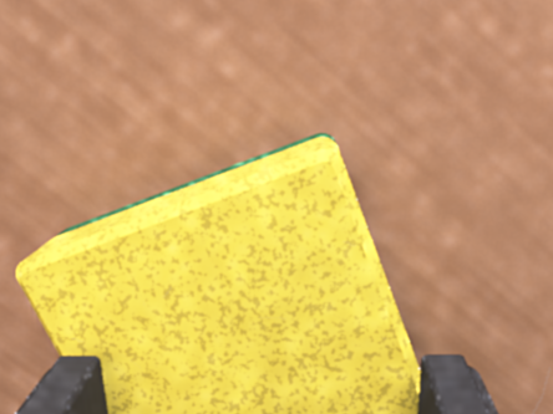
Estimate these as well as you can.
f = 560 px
Distance from the spot at pixel x=492, y=157 to the sponge at x=242, y=336? No need to be exact.
7 centimetres
Distance of the spot at pixel x=523, y=3 from the lens? No need to be exact.
12 centimetres
How far does the sponge at x=242, y=336 lie from the point of view of this shot? No need to be exact.
12 centimetres
how about the spot at pixel x=492, y=157, is it farther than 17 centimetres from the camera
No
distance from camera to the spot at pixel x=67, y=144? No need to be exact.
13 centimetres
Tell me how far into the scene the spot at pixel x=102, y=322 sits, measured from the camera. No need to be exact.
12 centimetres
